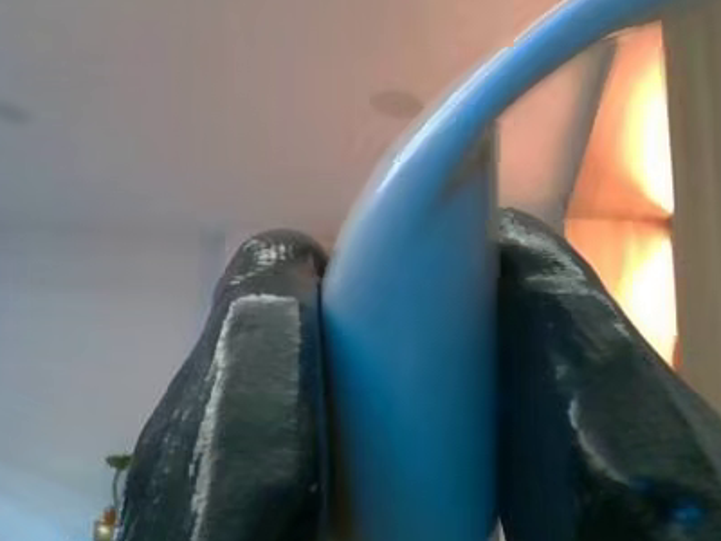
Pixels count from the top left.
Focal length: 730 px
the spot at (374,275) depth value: 7.5 centimetres
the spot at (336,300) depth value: 7.6 centimetres
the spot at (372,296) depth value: 7.5 centimetres
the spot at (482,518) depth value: 7.7 centimetres
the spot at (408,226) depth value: 7.4 centimetres
